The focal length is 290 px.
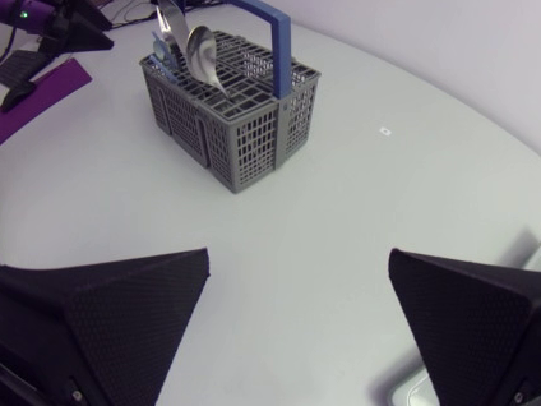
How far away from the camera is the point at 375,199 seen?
1.199ft

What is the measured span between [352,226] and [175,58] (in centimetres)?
30.0

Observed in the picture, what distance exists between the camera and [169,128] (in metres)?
0.41

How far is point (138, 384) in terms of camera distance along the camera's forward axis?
5.9 cm

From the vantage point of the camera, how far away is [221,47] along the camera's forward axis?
0.37 meters

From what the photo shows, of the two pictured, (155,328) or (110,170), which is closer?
(155,328)

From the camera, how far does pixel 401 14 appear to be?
1.688 feet

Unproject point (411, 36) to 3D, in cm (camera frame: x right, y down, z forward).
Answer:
(32.1, -38.6, 53.4)

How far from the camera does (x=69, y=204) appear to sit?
1.154ft

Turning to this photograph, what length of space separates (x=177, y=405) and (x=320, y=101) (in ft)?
1.64

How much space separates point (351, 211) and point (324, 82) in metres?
0.31

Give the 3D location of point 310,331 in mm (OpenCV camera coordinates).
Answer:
(37, 129, 269)

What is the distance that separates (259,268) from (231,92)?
0.637 ft

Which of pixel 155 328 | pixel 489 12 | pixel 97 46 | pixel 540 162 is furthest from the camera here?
pixel 540 162

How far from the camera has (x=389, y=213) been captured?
352 millimetres

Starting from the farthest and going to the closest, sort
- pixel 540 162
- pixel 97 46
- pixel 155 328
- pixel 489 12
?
pixel 540 162, pixel 489 12, pixel 97 46, pixel 155 328

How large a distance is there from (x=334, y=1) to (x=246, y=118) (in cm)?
58.2

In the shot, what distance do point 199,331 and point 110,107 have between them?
1.468ft

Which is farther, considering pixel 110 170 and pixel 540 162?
pixel 540 162

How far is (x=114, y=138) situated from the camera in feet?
1.41

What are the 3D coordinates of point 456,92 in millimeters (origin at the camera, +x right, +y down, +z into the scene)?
(430, -255, 541)

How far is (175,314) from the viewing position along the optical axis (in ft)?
0.27
